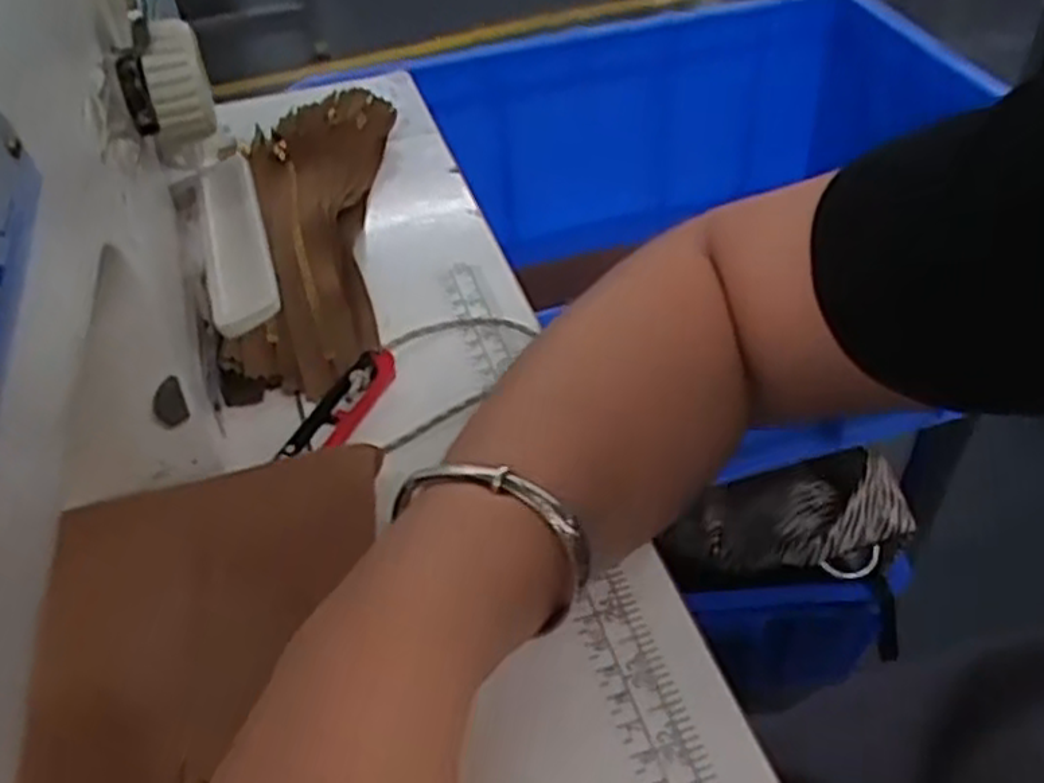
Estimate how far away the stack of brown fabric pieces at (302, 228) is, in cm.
46.8
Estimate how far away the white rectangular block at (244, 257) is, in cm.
36.6
